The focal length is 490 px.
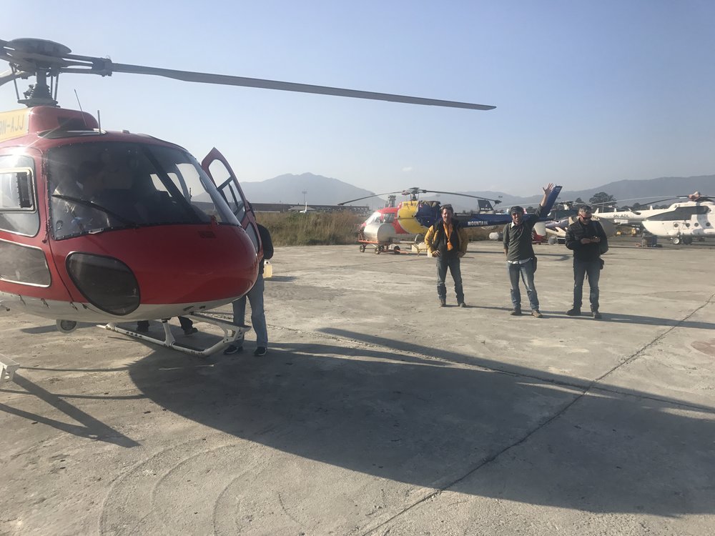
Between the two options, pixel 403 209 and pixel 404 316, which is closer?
pixel 404 316

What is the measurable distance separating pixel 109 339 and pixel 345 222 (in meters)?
22.3

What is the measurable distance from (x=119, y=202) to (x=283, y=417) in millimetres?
2002

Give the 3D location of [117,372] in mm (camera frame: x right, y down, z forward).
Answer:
(-2344, 1023, 4820)

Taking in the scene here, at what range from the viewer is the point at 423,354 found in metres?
5.46

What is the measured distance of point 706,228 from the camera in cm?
2483

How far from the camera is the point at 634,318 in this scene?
7293 millimetres

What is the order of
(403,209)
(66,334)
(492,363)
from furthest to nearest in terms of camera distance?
(403,209) → (66,334) → (492,363)

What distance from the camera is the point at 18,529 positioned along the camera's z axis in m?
2.38

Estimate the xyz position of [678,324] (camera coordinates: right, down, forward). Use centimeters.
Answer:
(444, 79, 683)

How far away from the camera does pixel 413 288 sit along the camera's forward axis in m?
10.2

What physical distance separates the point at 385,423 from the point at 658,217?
27877 mm

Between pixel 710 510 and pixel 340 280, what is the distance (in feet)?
29.9

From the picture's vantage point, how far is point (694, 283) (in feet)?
36.0

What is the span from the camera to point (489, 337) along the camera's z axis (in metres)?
6.17

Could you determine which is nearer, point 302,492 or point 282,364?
point 302,492

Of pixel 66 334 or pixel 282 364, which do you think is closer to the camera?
pixel 282 364

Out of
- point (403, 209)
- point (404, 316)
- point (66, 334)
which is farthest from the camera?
point (403, 209)

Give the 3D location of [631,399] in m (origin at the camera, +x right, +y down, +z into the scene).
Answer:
(2.28, 1.09, 4.09)

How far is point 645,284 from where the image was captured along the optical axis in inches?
424

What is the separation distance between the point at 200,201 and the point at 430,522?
296cm

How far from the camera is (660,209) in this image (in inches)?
1119

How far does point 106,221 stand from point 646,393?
14.8ft
